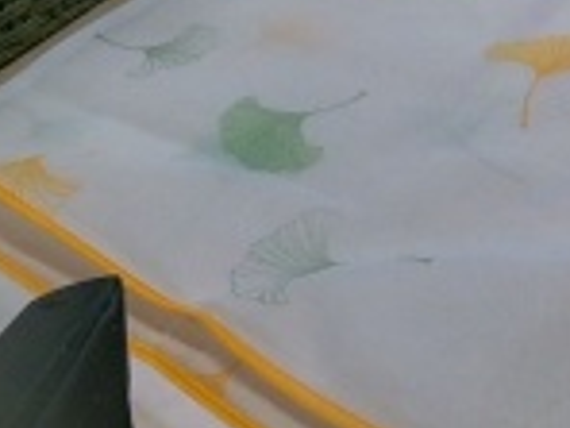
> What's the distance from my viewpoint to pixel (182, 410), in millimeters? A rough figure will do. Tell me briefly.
Around 227 mm.
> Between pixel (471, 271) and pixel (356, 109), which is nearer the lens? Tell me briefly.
pixel (471, 271)
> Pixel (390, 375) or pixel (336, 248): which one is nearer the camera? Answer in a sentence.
It's pixel (390, 375).
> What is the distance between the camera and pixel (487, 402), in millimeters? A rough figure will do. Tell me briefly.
Somewhere near 207 mm.
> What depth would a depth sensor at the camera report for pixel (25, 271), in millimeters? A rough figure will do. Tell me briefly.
Roughly 292 mm from the viewpoint.
